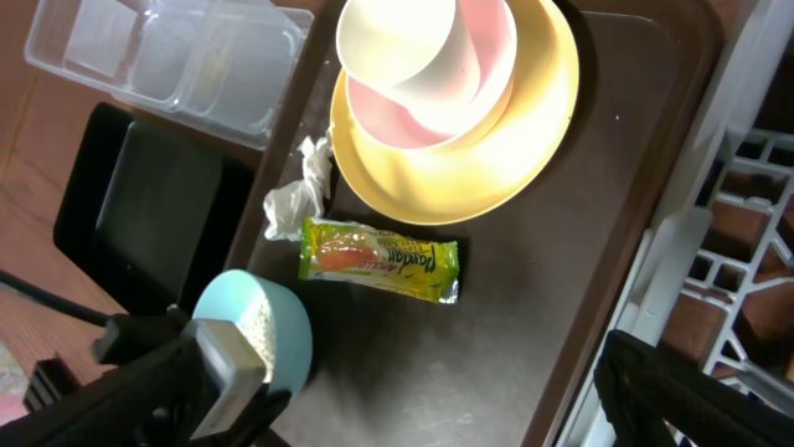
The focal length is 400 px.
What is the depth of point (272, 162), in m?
0.37
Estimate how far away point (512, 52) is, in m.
0.23
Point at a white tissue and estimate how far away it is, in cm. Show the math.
Location: (293, 203)
Edges: (271, 239), (332, 148)
Size in the image = √((332 − 271)² + (239 − 148)²) = 110 px
Actual size ≈ 9.0 cm
Distance from the camera = focal length × actual size ÷ size in the image = 400 × 9.0 ÷ 110 = 32.7 cm
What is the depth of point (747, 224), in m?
0.20
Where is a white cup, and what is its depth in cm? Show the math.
Location: (406, 54)
Edges: (339, 54), (475, 54)
Size in the image = 475 − 339 = 136 px
Actual size ≈ 7.9 cm
Distance from the camera = focal length × actual size ÷ size in the image = 400 × 7.9 ÷ 136 = 23.2 cm
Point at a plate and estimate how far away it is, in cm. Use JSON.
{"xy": [426, 186], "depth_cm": 29.8}
